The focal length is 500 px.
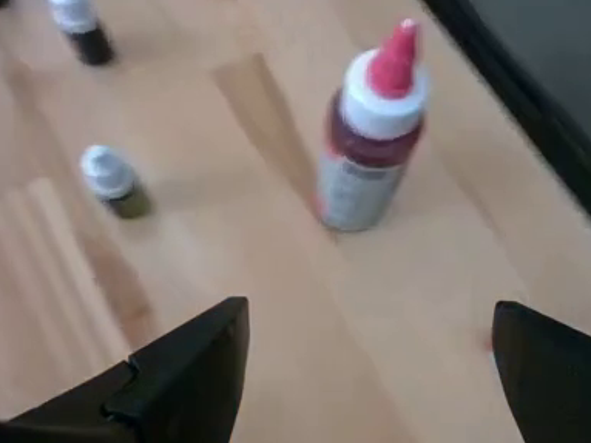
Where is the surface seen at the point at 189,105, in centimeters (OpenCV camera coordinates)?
(-5.6, -6.1, 27.3)

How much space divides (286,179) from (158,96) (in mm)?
82

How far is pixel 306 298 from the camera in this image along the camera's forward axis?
238mm

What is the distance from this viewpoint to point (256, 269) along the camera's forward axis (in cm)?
24.2

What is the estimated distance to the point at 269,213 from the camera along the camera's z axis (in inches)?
9.97

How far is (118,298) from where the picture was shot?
0.234 m

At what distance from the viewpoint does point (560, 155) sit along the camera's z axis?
264 mm

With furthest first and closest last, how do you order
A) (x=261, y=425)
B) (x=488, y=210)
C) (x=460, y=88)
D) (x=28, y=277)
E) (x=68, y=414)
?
(x=460, y=88)
(x=488, y=210)
(x=28, y=277)
(x=261, y=425)
(x=68, y=414)

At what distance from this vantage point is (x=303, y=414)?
0.718 ft

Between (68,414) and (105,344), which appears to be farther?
(105,344)

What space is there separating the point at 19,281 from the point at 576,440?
9.26 inches

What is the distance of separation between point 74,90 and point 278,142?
4.33 inches

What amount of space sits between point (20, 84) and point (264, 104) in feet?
0.416

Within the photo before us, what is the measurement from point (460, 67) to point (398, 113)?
0.507 ft

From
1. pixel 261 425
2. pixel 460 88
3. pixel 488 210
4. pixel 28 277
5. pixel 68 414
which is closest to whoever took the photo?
pixel 68 414

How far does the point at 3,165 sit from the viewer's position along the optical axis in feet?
0.843

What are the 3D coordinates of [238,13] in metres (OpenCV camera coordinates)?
(-0.032, -0.120, 0.296)

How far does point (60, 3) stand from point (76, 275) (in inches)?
4.88

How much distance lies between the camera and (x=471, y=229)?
0.830ft

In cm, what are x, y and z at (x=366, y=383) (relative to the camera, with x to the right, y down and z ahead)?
(3.3, 7.4, 22.5)

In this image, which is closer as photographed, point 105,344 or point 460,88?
point 105,344

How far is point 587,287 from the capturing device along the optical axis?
0.241 meters
